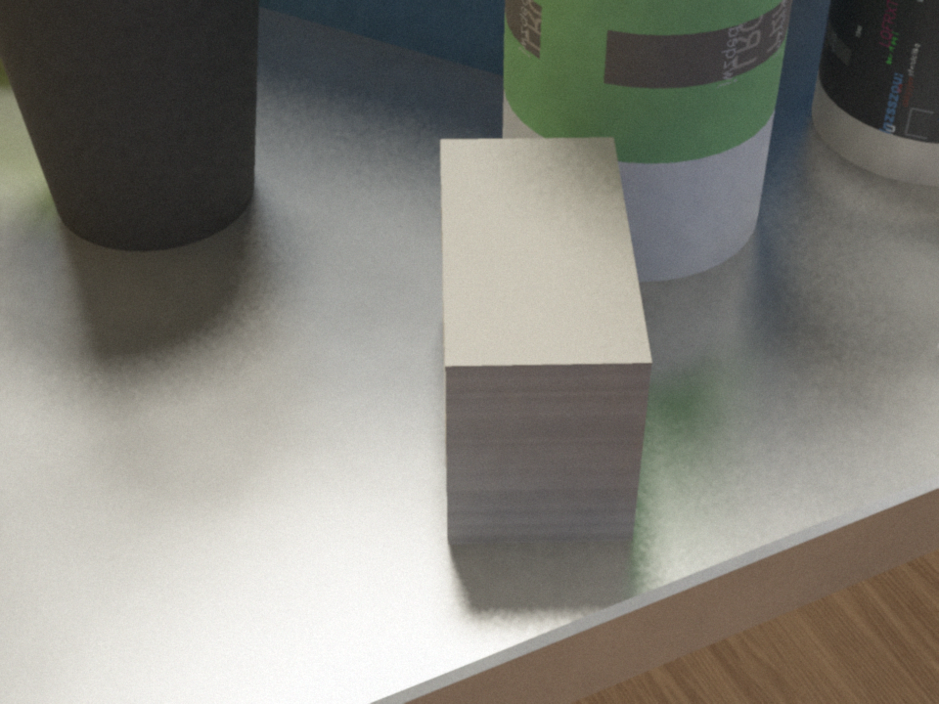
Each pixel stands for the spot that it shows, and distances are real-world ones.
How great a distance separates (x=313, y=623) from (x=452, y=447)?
0.05m

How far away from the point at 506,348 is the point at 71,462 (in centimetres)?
12.1

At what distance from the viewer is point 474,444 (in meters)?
0.34

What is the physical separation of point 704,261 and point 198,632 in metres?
0.18

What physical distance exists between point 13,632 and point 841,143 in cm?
28.3

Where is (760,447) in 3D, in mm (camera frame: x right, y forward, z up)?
(72, 382, -24)

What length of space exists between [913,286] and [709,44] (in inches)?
3.87

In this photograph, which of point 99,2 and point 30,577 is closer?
point 30,577

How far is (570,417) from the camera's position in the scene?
331 millimetres

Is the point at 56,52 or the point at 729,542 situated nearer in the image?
the point at 729,542

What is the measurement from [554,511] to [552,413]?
0.03 metres

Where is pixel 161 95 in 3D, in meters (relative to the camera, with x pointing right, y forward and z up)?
(-0.080, 0.401, 0.067)

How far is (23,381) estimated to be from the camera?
1.309 feet

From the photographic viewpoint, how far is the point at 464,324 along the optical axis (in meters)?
0.33

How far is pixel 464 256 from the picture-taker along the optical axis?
1.141 ft

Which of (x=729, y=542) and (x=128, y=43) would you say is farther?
(x=128, y=43)

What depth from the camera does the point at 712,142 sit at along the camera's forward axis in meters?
0.40

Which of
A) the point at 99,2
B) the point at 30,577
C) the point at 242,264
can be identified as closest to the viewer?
the point at 30,577

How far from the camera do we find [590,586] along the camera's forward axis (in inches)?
13.73

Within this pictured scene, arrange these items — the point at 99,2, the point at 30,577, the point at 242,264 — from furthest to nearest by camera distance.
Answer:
the point at 242,264, the point at 99,2, the point at 30,577

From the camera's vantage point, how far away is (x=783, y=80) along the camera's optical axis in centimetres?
50.8

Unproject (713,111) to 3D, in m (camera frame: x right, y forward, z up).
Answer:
(0.063, 0.396, 0.062)

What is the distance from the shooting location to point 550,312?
13.13 inches
